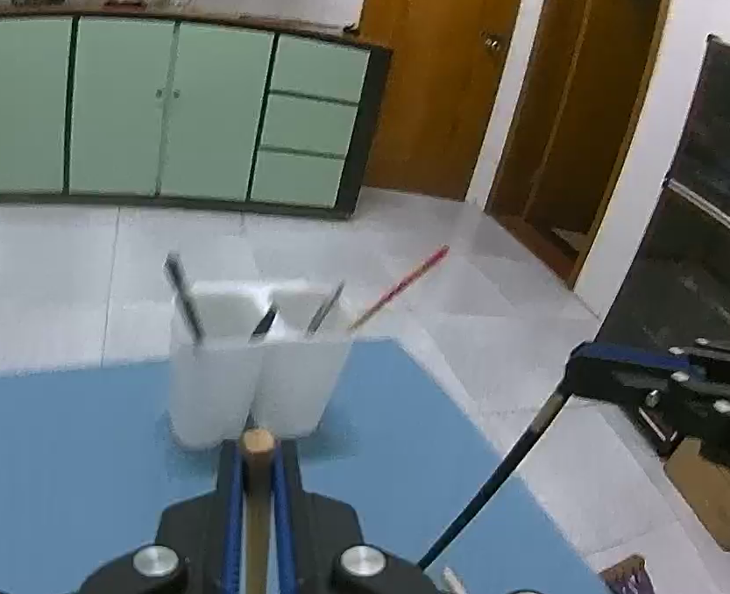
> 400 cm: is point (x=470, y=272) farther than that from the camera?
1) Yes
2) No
2
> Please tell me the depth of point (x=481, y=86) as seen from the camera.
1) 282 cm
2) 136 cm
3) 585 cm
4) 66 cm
1
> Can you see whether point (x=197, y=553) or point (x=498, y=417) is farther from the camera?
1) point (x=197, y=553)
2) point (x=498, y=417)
2
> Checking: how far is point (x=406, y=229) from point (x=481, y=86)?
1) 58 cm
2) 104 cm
2
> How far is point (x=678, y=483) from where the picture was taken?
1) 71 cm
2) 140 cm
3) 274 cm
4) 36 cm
2
